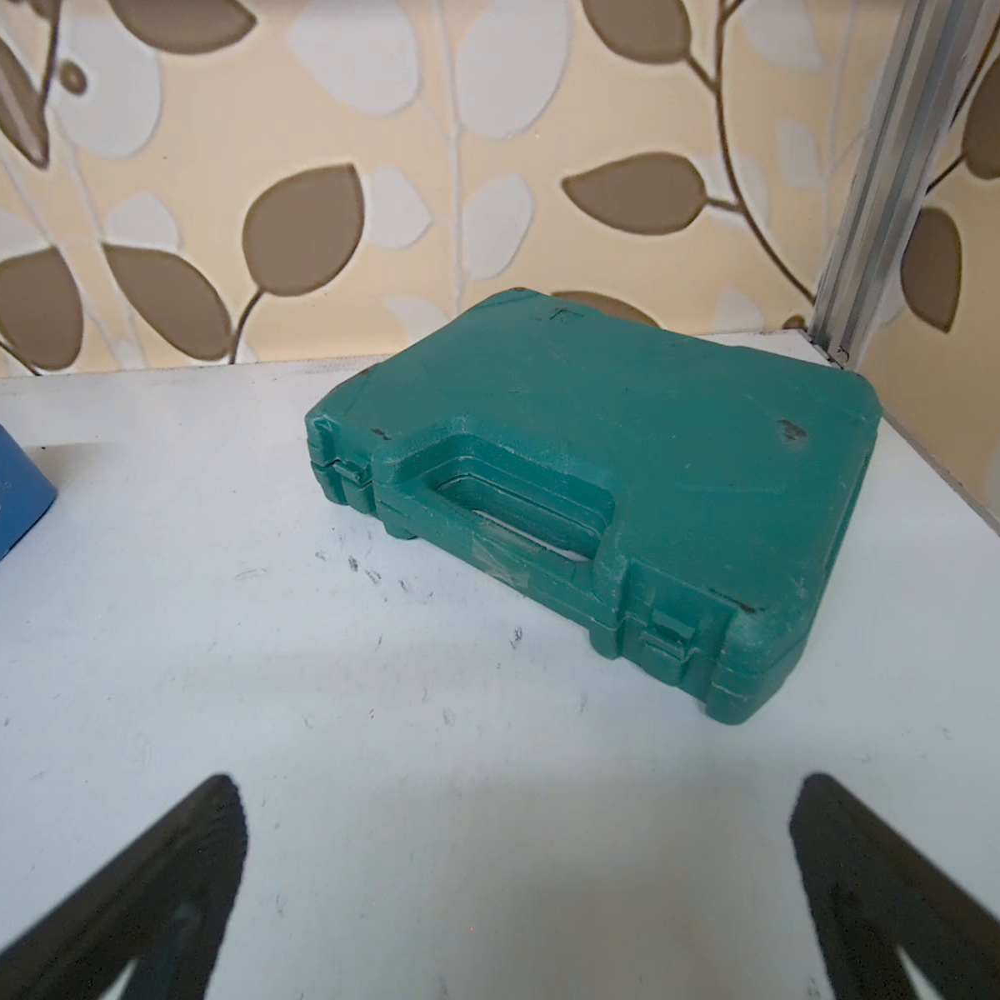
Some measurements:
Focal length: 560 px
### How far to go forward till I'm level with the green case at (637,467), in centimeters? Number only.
15.5

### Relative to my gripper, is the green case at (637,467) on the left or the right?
right

